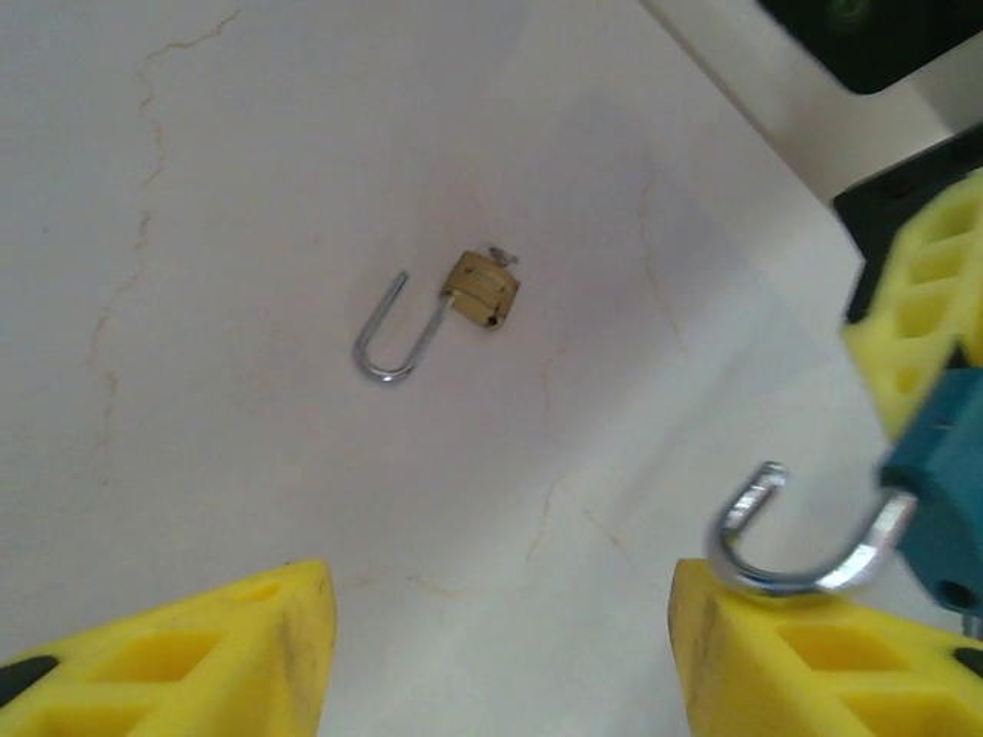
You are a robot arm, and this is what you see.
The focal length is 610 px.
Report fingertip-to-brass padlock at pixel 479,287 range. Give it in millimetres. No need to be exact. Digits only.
179
